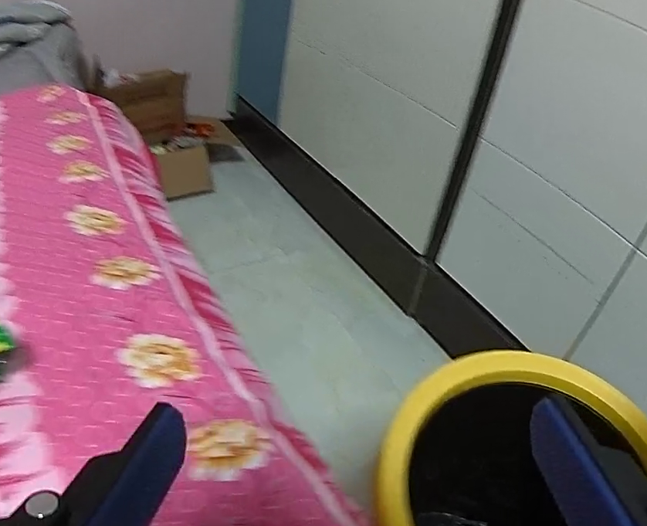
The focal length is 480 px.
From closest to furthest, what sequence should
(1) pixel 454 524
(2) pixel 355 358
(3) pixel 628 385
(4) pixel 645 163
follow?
(1) pixel 454 524 → (4) pixel 645 163 → (3) pixel 628 385 → (2) pixel 355 358

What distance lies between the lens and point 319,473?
268 millimetres

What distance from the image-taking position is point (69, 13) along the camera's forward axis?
124.1 cm

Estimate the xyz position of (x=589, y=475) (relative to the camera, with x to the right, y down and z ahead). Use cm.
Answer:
(5.0, 4.0, 7.4)

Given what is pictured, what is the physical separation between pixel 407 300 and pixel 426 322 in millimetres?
77

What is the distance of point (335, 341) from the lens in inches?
43.31

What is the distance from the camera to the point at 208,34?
1565 millimetres

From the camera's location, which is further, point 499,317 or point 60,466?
point 499,317

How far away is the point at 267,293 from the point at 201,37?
1012 millimetres

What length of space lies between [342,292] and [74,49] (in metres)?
1.029

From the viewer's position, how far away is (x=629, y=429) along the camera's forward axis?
1.118 feet

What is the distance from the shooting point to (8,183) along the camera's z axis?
0.418 meters

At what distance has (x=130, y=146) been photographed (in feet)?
1.865

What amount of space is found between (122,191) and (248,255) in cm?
86.0

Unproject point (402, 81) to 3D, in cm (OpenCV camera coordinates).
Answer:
(16.9, -40.1, 98.3)

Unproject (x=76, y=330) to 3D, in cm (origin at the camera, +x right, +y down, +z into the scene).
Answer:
(-17.1, 4.5, 29.3)

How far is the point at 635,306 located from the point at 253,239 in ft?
3.329

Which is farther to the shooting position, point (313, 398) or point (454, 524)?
point (313, 398)

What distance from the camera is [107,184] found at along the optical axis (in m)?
0.448

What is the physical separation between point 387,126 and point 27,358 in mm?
951

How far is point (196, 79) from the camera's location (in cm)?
165.5

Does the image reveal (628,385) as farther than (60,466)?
Yes

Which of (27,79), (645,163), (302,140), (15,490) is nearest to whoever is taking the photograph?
(15,490)
